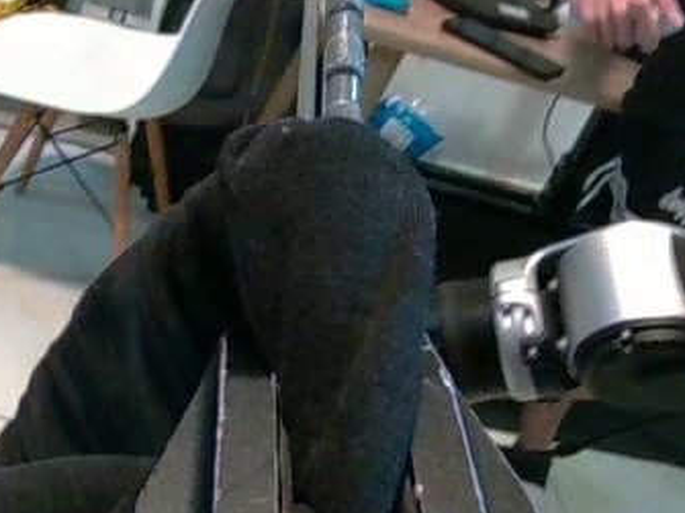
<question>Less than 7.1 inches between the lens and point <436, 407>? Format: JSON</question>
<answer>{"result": true}</answer>
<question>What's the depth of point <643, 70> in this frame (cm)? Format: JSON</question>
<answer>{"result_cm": 107.9}</answer>
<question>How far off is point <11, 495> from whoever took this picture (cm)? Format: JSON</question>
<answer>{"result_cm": 11.3}</answer>
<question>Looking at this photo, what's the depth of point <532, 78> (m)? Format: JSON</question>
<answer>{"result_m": 1.051}</answer>
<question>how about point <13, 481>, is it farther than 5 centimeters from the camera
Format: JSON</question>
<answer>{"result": true}</answer>
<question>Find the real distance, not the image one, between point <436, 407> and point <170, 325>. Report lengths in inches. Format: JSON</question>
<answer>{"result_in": 2.2}</answer>
